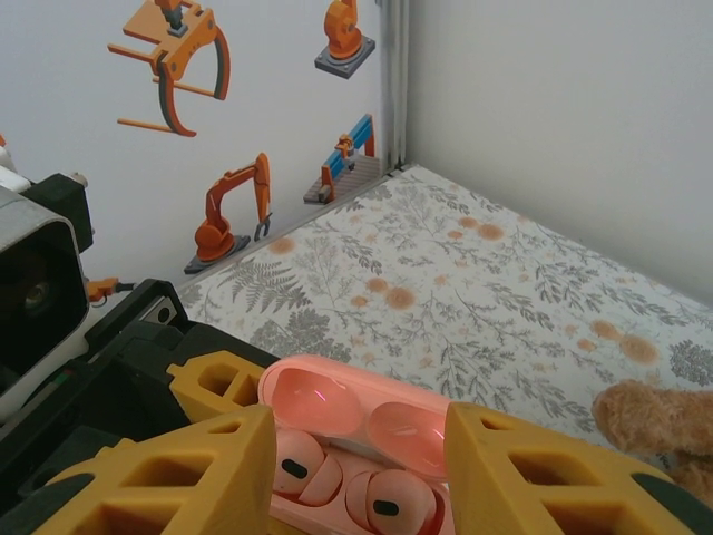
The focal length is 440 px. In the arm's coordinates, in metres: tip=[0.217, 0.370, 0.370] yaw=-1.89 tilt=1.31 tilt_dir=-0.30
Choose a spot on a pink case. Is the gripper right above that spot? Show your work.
Pink case: pixel (390, 420)
Going straight down, the gripper lands at: (367, 481)
Offset right in the image ≈ 0.007 m
Offset up in the image ≈ 0.011 m
Image right, in the arm's axes = (cos(yaw), sin(yaw)) = (cos(-1.89), sin(-1.89)) = (-0.314, -0.949)
Image up, in the arm's axes = (-sin(yaw), cos(yaw)) = (0.949, -0.314)
Move = offset right * image right + offset up * image up = 0.007 * (-0.314, -0.949) + 0.011 * (0.949, -0.314) = (0.008, -0.010) m
New position = tip + move = (0.217, 0.370) + (0.008, -0.010) = (0.225, 0.360) m
Length of the move = sqrt(0.008^2 + (-0.010)^2) = 0.013 m
Lined up (within 0.02 m)? 0.013 < 0.02, so yes
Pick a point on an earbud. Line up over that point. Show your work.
Earbud: pixel (308, 474)
Going straight down, the gripper lands at: (367, 481)
Offset right in the image ≈ -0.015 m
Offset up in the image ≈ 0.002 m
Image right, in the arm's axes = (cos(yaw), sin(yaw)) = (cos(-1.89), sin(-1.89)) = (-0.314, -0.949)
Image up, in the arm's axes = (-sin(yaw), cos(yaw)) = (0.949, -0.314)
Move = offset right * image right + offset up * image up = -0.015 * (-0.314, -0.949) + 0.002 * (0.949, -0.314) = (0.007, 0.014) m
New position = tip + move = (0.217, 0.370) + (0.007, 0.014) = (0.224, 0.384) m
Length of the move = sqrt(0.007^2 + 0.014^2) = 0.016 m
Lined up before moving (within 0.02 m)? 0.016 < 0.02, so yes
